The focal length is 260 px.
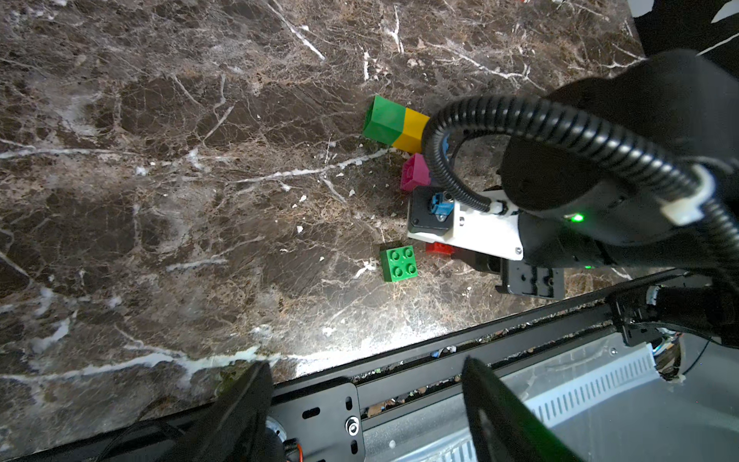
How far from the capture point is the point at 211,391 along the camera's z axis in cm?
22.1

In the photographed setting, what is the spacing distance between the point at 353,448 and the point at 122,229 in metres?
0.274

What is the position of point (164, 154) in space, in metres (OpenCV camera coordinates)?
(-0.184, -0.060, 0.241)

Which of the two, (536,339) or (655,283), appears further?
(655,283)

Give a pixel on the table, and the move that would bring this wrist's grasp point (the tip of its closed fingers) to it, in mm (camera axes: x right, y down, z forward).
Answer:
[160, 200], offset (-182, -71, 138)

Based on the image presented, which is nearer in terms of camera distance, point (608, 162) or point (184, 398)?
point (608, 162)

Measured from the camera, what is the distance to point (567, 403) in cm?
33.2

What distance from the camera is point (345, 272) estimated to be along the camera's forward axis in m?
0.275

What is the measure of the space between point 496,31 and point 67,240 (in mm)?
589

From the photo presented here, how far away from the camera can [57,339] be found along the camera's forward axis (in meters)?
0.196

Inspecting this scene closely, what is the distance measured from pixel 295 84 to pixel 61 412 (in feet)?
1.089

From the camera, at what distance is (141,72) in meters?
0.247

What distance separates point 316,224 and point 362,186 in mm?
68

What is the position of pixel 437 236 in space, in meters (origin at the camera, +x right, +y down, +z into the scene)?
(0.061, 0.009, 0.210)

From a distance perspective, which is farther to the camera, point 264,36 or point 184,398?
point 264,36

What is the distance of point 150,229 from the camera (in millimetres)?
227

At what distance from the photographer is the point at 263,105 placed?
0.278m

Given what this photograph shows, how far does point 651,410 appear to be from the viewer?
0.376 m
